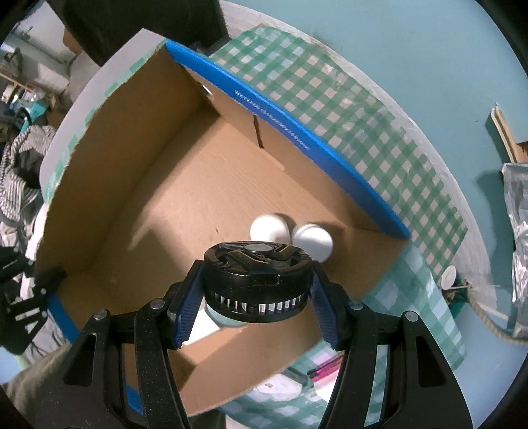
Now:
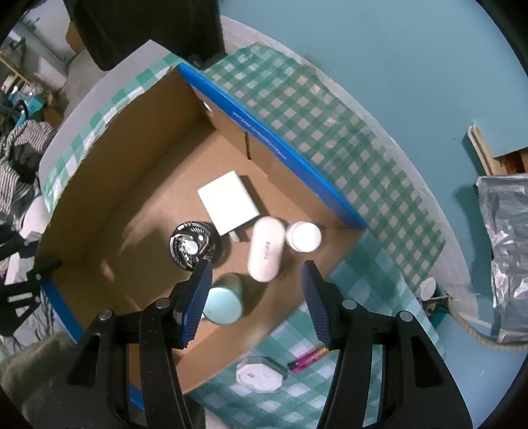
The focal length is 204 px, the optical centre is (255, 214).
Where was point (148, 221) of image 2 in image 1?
[152, 222]
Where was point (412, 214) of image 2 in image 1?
[435, 200]
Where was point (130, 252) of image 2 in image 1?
[134, 259]
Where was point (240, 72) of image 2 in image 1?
[246, 55]
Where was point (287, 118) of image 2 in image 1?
[300, 101]
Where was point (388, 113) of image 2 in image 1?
[407, 93]
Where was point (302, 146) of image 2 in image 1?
[318, 129]
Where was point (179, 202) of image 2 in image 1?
[183, 201]
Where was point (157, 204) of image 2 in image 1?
[161, 203]
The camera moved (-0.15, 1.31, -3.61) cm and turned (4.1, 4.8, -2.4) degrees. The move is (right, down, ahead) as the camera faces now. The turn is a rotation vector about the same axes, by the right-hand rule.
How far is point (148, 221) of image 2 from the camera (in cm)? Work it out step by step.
Match in image 1: (152, 222)
Lens distortion: too large to triangulate
Estimated depth ≈ 24.1 cm
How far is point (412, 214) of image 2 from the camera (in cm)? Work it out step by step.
Match in image 1: (435, 200)
Lens distortion: too large to triangulate
Estimated depth ≈ 57.0 cm
